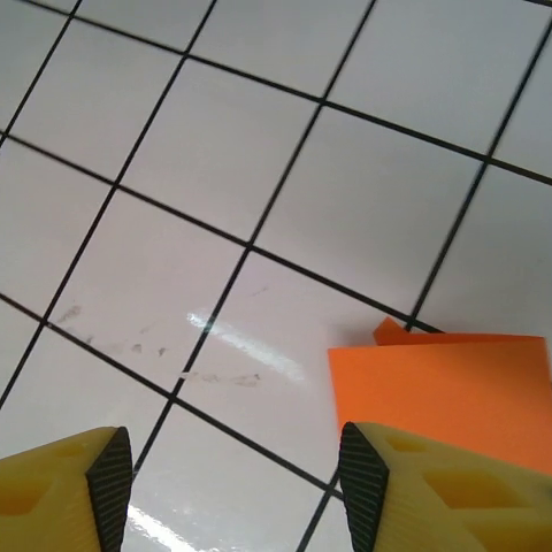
**Is the paper located at (447, 397) inside 6 cm of the manipulator's finger tips?**
no

